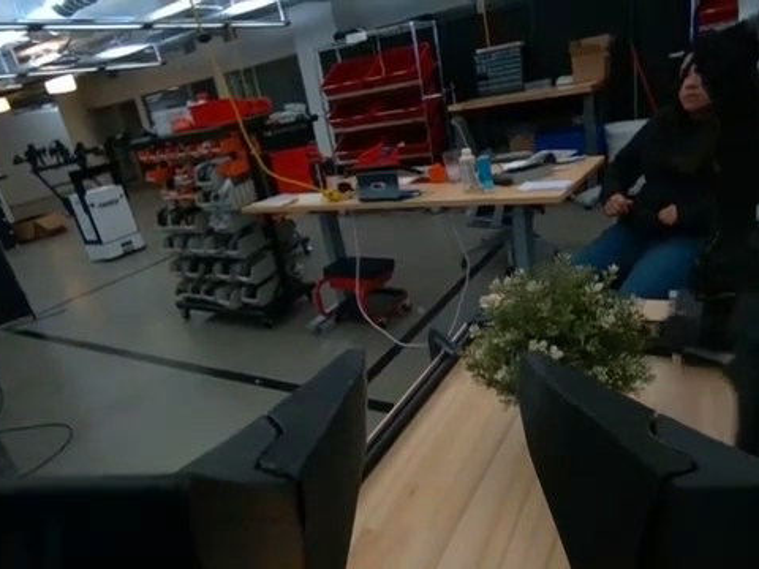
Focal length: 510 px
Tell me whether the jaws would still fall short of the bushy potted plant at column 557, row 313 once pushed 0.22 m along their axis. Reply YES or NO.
YES

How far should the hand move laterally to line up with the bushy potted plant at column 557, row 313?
Something like 0.148 m right.

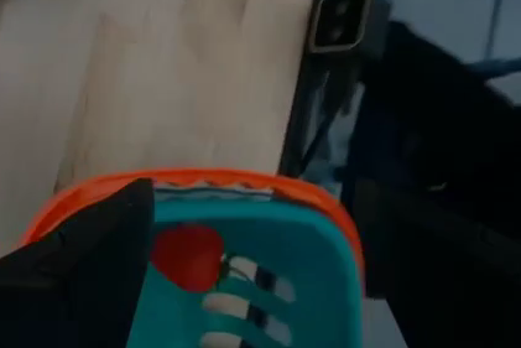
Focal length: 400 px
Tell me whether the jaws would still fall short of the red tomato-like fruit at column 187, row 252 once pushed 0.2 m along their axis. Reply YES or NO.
NO

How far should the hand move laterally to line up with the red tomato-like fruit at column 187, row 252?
Something like 0.029 m left.

